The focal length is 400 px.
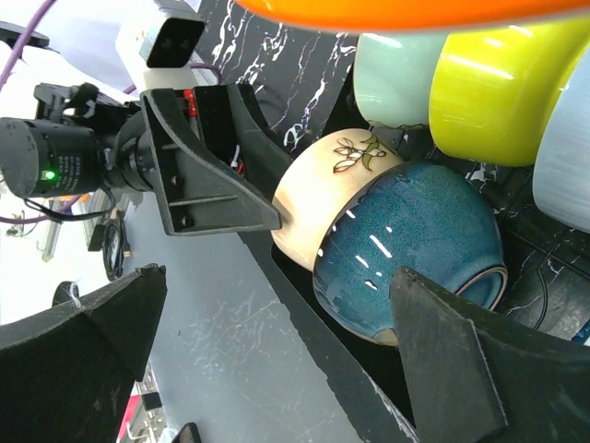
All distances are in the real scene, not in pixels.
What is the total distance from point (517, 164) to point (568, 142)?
0.231 ft

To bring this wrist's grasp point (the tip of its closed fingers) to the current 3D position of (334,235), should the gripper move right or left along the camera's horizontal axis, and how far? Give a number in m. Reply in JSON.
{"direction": "right", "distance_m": 0.029}

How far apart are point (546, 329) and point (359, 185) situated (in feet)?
0.497

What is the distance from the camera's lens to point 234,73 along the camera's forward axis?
1.884 ft

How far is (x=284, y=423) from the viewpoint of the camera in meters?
0.442

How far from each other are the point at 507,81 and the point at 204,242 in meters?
0.497

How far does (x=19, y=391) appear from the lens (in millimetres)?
69

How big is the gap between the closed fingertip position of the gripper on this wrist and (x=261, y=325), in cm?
35.4

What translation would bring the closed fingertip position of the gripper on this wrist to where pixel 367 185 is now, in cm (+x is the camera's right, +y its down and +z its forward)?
(4.8, -3.9, 7.5)

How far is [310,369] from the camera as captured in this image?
16.32 inches

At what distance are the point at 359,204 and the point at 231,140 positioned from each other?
15.6 cm

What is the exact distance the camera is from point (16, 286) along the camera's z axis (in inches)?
91.27

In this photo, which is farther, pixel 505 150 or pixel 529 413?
pixel 505 150

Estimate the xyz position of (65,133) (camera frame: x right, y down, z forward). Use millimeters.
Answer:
(-170, -65, 295)

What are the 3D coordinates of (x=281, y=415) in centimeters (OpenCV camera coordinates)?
(-1.5, 21.8, 44.5)

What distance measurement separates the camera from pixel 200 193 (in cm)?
28.7

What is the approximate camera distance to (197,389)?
598mm

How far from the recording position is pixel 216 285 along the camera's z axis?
57.5 cm

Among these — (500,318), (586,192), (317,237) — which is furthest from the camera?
(317,237)

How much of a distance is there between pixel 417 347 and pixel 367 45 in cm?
17.8

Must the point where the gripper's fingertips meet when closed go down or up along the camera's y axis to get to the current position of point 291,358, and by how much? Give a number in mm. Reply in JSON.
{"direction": "down", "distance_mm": 131}

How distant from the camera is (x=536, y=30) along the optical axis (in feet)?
0.561

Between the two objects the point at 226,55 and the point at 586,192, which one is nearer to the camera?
the point at 586,192

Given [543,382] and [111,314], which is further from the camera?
[111,314]

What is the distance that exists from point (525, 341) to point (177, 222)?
0.253 m

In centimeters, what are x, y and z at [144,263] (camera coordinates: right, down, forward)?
(-30.1, 8.4, 79.6)

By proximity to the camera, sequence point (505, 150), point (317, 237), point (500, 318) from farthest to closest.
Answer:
point (317, 237) → point (505, 150) → point (500, 318)
